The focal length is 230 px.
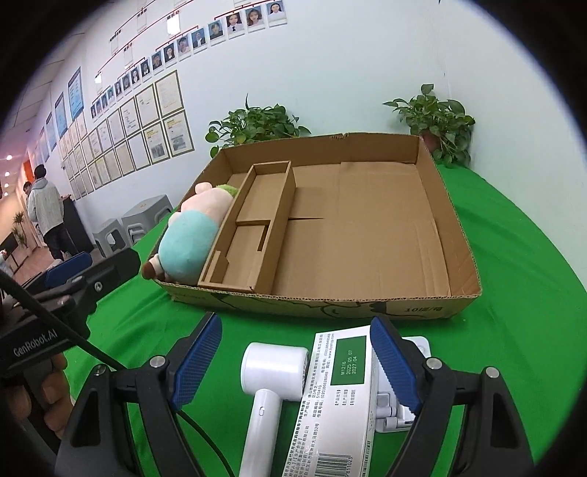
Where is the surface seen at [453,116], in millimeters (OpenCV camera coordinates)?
(699, -600, 670)

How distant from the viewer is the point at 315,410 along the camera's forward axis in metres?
0.15

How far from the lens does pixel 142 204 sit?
133.4cm

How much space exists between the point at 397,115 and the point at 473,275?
45.29 inches

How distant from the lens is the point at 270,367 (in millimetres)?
178

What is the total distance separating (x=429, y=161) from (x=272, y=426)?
1.448 ft

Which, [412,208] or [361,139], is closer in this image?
[412,208]

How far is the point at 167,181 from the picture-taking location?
154.9 cm

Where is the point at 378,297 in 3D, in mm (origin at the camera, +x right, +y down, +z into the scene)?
(107, 58, 270)

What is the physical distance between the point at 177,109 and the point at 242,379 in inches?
66.30

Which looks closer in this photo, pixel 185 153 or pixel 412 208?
pixel 412 208

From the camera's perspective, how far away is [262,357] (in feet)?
0.61

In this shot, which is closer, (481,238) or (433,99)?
(481,238)

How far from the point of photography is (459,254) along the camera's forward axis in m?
0.23

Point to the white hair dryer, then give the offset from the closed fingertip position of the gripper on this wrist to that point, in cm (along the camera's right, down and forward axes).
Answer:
(273, 371), offset (-2.0, 6.7, 4.6)

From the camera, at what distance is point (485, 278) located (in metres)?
0.26

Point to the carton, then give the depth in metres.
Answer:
[339,389], 0.159 metres

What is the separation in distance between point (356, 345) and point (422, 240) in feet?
0.68

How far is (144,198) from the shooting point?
1.70m
